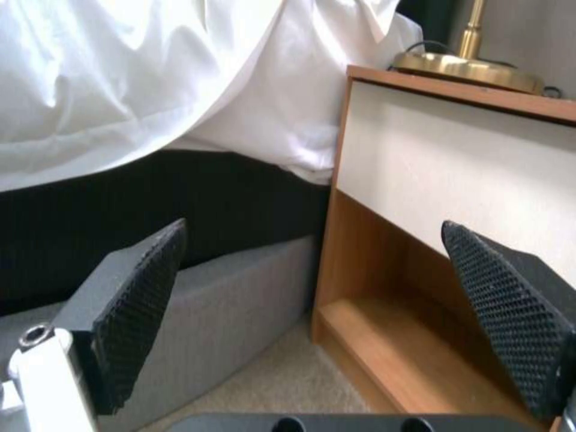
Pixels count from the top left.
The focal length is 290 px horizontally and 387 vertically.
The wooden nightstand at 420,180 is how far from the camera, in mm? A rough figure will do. ~383 millimeters
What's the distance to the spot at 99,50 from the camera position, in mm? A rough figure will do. ~226 millimeters
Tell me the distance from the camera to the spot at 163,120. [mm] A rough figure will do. ~267 millimeters
